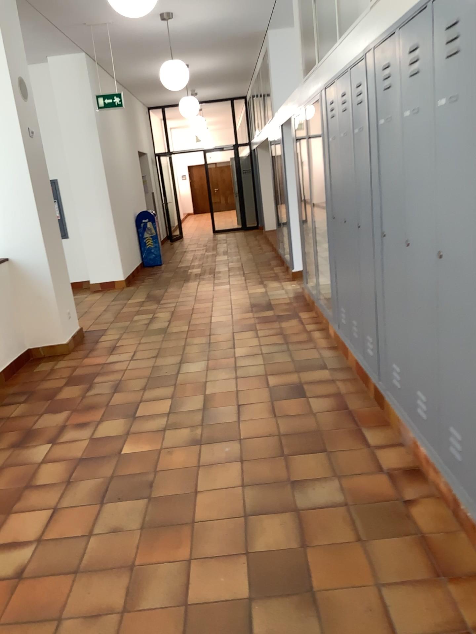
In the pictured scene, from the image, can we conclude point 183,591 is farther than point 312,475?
No

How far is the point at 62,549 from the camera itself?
244 cm

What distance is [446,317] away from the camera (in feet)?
7.34

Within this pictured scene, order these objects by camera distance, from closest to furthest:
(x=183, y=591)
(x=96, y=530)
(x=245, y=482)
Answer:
1. (x=183, y=591)
2. (x=96, y=530)
3. (x=245, y=482)

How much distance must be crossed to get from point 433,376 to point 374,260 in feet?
3.30

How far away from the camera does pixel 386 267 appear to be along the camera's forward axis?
3.05 meters

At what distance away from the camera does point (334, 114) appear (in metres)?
3.92

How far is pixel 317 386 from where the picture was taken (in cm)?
392

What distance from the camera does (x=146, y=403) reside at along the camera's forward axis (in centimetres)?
395

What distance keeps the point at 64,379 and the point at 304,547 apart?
2.99 meters

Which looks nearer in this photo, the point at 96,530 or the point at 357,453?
the point at 96,530

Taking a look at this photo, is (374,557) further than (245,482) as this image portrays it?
No

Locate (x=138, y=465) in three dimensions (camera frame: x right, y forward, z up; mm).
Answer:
(-572, 3088, -908)

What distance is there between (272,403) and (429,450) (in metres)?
1.27

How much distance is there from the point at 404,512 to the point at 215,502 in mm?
903

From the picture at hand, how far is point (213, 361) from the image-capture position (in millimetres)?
4641

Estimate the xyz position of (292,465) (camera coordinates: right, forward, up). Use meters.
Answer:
(0.31, 2.91, -0.86)

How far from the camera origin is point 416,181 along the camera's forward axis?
2436mm

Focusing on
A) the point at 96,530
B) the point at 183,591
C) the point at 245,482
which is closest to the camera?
the point at 183,591

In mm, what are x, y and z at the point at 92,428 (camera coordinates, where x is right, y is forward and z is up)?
(-999, 3643, -816)

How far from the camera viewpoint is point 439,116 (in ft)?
6.91

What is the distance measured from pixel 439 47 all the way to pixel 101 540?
2554mm

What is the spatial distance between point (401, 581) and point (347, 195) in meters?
2.56
